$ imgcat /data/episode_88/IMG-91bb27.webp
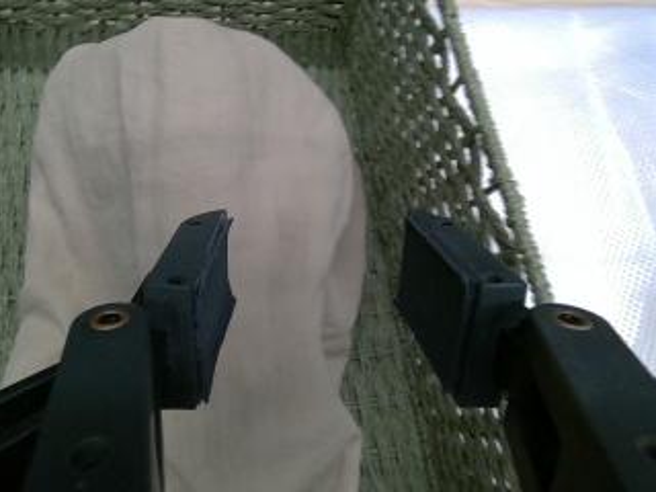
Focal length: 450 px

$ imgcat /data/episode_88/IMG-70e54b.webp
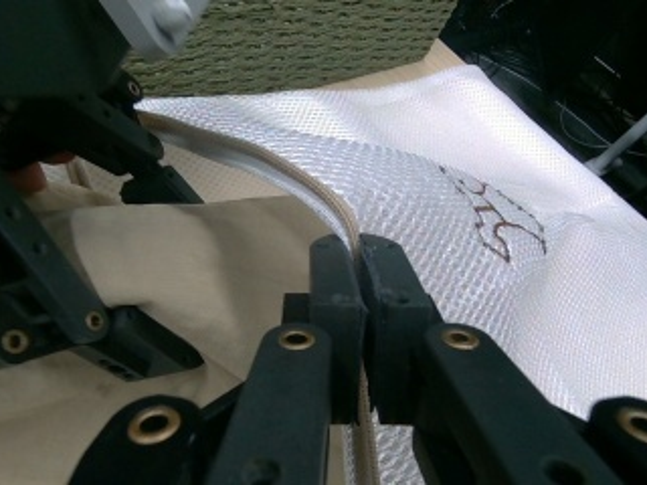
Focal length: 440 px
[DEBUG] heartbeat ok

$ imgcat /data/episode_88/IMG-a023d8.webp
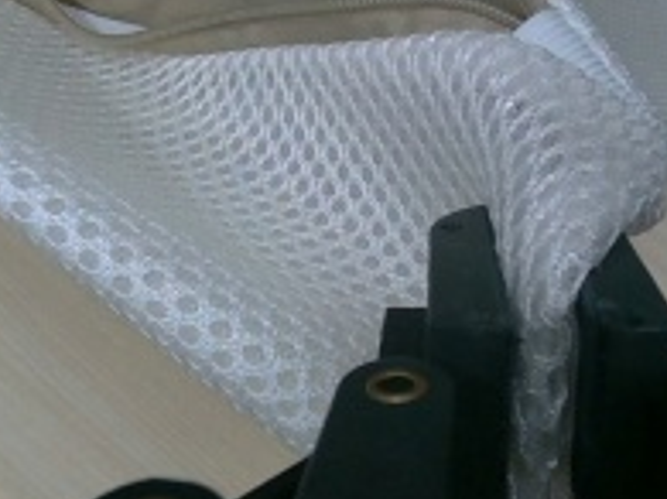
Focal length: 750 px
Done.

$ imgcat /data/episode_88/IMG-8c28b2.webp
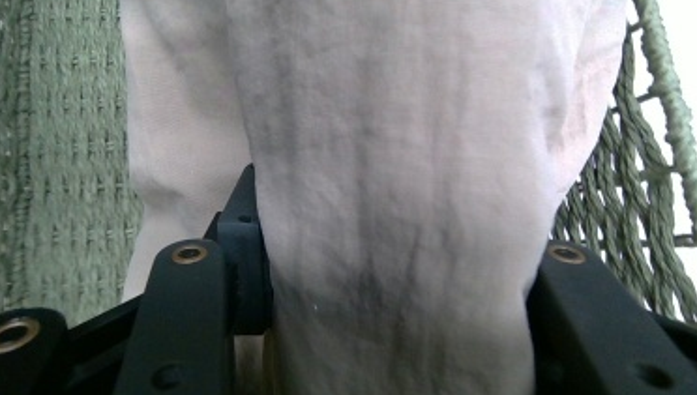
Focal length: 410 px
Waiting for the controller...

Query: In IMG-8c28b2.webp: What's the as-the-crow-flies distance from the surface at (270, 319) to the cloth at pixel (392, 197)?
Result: 38 mm.
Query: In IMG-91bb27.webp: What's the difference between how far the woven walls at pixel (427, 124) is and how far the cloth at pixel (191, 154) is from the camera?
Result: 53 mm.
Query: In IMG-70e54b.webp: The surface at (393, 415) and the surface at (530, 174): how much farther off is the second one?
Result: 297 mm.
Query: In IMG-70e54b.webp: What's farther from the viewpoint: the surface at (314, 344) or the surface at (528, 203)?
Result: The surface at (528, 203).
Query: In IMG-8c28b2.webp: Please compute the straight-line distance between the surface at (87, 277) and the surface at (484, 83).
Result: 209 mm.
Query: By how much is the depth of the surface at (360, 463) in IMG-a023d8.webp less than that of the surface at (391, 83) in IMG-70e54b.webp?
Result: 346 mm.
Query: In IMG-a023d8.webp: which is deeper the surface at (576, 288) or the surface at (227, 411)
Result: The surface at (227, 411).
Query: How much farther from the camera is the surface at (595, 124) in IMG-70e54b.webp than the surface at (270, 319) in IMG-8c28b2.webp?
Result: 1600 mm.
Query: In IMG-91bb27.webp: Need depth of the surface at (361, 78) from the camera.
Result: 293 mm.
